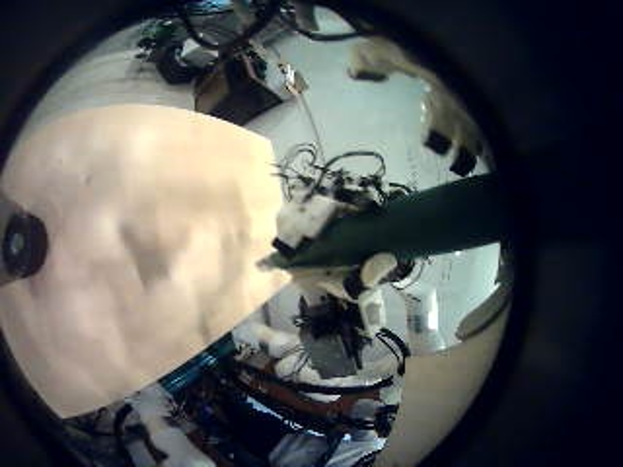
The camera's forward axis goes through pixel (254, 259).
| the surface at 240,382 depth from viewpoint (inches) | 20.1 |
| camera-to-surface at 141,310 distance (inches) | 10.7 |
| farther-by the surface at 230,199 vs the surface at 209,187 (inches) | 2.5 |
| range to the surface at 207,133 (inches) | 14.4 |
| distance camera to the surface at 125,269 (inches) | 9.8 |
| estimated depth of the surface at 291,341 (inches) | 16.8 |
